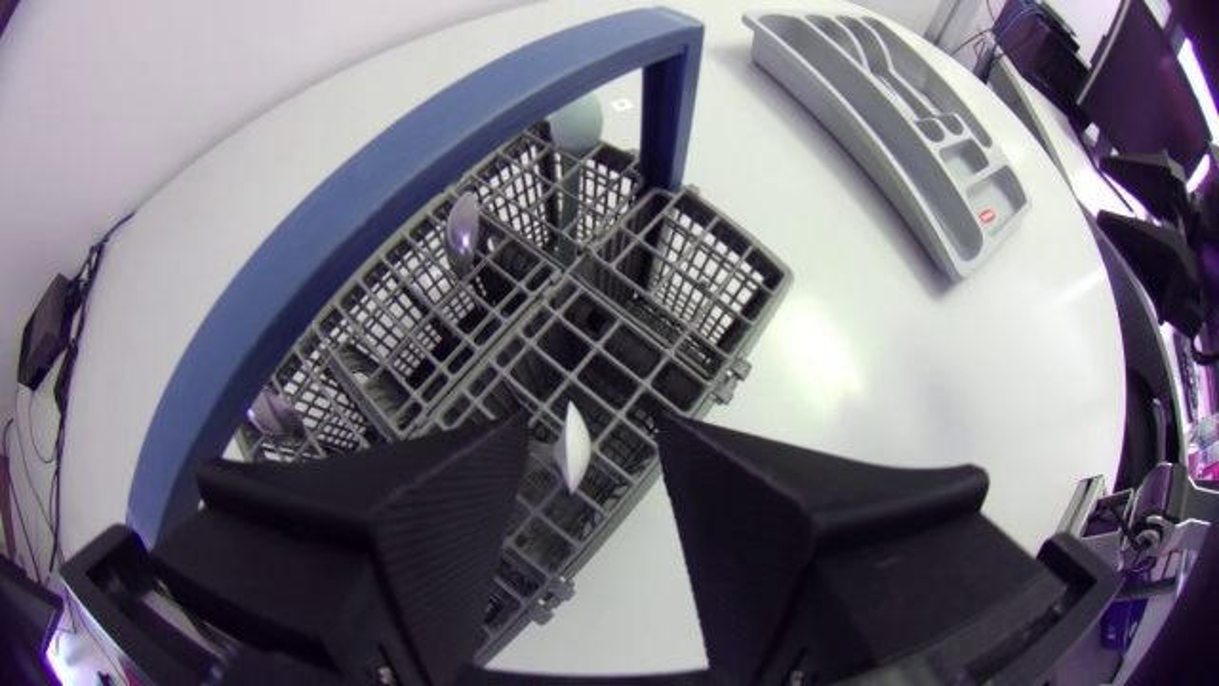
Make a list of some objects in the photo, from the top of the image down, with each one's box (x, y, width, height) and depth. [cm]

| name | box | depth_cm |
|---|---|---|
| silver spoon | [446, 191, 34, 87] | 15.8 |
| silver spoon | [246, 389, 57, 49] | 13.2 |

